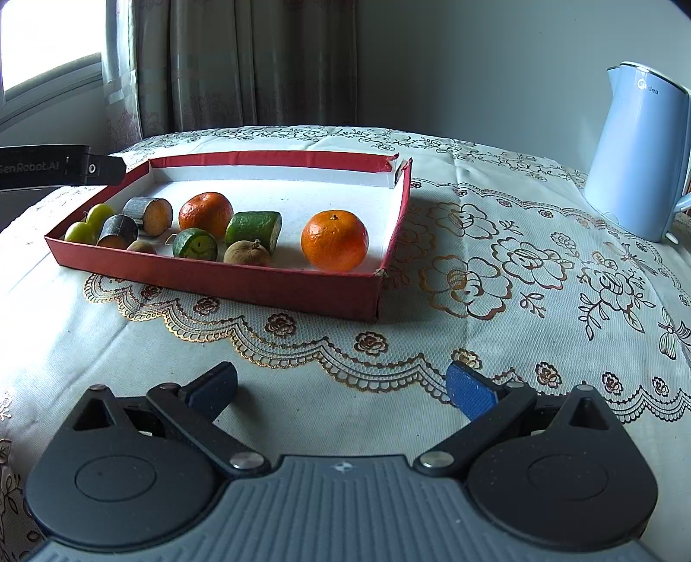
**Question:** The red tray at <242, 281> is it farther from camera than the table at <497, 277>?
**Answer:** No

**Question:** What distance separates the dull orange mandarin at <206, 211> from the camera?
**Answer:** 23.0 cm

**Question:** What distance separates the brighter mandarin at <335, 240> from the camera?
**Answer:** 19.7 cm

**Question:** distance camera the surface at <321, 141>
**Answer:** 46.7 cm

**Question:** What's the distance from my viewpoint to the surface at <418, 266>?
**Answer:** 22.7 cm

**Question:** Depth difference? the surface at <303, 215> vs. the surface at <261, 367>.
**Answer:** 11.7 cm

